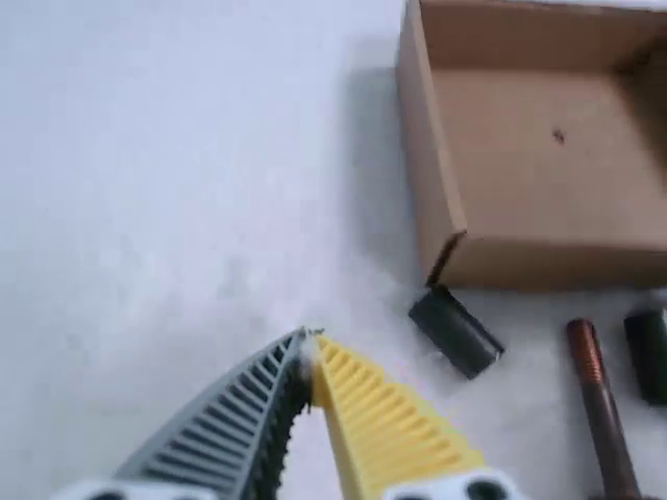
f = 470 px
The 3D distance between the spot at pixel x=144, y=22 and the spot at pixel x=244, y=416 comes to 29 centimetres.
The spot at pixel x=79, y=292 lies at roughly 20 centimetres from the camera.
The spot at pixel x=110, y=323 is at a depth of 19 centimetres.
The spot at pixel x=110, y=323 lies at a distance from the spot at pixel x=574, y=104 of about 26 centimetres.
